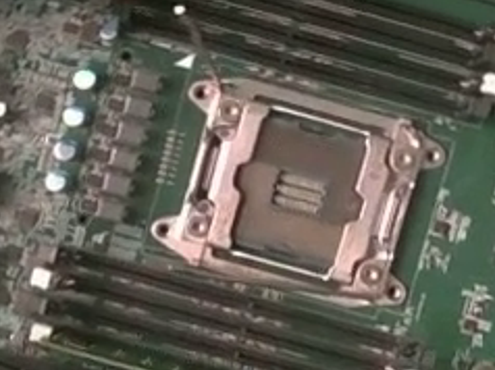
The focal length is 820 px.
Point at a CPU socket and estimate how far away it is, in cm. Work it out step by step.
Location: (304, 179)
Edge pixels: (194, 166), (401, 221)
Span in the image = sqrt((401 - 194)^2 + (221 - 166)^2) = 214 px
Real span: about 8.4 cm
Distance from the camera = focal length * real span / span in the image = 820 * 8.4 / 214 = 32.2 cm
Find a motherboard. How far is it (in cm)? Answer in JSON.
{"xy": [215, 200], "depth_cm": 32.1}
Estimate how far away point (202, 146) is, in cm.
32.0
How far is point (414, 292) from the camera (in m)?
0.326
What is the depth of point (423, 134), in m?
0.321
